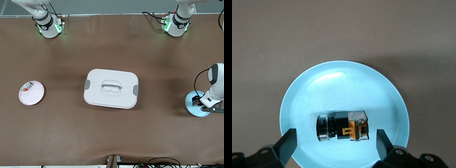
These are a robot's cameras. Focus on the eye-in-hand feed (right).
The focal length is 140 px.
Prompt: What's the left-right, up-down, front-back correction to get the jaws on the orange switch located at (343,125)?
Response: 0.01 metres to the right, then 0.01 metres up, then 0.01 metres forward.

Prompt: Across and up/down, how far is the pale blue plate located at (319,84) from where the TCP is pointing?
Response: 0.03 metres to the left, then 0.06 metres up.

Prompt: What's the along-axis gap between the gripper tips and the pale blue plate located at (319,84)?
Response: 0.04 metres.

